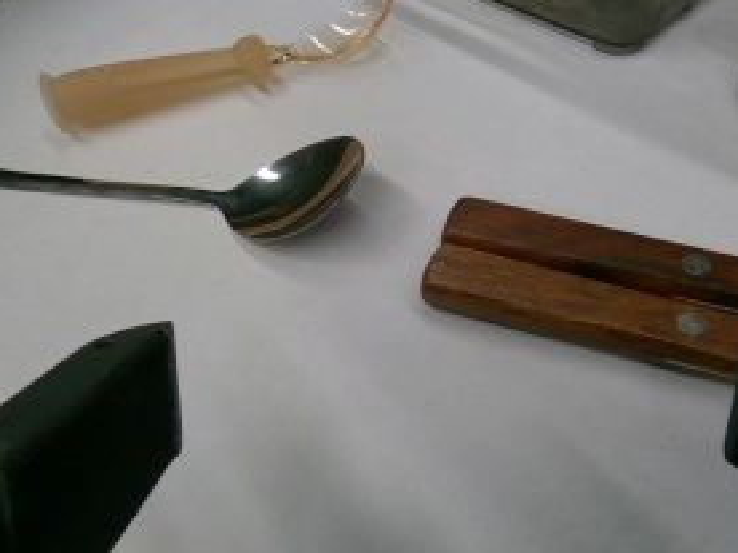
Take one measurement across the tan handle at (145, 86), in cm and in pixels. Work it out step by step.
Physical span ≈ 7.7 cm
Opposite edges: (47, 106), (267, 63)
Apparent span = √((267 - 47)² + (106 - 63)²) = 224 px
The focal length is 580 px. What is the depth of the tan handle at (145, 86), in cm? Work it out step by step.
Distance = focal length · physical span / apparent span = 580 · 7.7 / 224 = 19.9 cm
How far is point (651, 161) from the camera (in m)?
0.168
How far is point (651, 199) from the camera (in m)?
0.160
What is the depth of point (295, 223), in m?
0.155
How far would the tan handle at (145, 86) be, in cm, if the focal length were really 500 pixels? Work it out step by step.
Distance = focal length · physical span / apparent span = 500 · 7.7 / 224 = 17.2 cm
